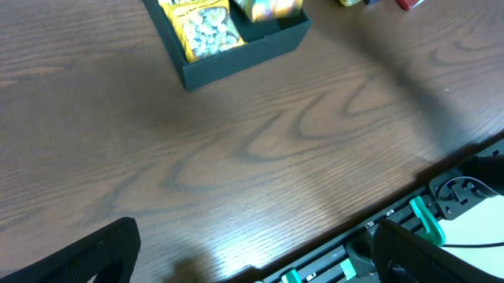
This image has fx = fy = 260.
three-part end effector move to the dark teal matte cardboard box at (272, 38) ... 3 centimetres right, then 5 centimetres up, then 32 centimetres forward.
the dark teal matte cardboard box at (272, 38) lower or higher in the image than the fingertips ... Higher.
